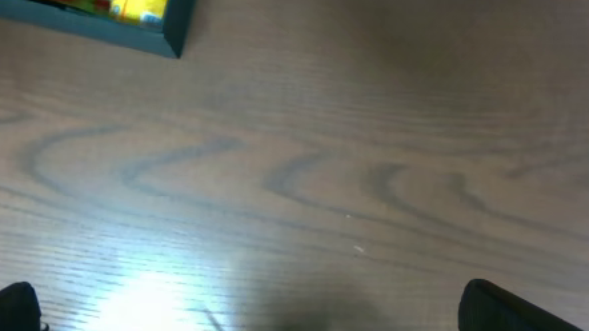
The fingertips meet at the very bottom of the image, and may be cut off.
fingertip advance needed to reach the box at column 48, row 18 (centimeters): 33
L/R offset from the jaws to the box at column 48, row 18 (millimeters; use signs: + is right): -174
